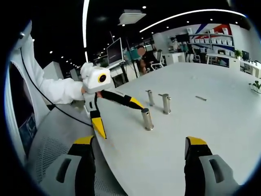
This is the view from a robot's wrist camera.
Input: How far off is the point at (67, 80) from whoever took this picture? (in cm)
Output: 23.5 cm.
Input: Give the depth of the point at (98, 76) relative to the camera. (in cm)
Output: 19.8 cm.
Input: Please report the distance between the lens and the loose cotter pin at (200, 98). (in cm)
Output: 27.2 cm.
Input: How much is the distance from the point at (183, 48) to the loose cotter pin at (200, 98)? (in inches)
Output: 175.5 in.
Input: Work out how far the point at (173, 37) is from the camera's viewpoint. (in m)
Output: 3.664 m.
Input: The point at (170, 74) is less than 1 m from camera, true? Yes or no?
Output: Yes.
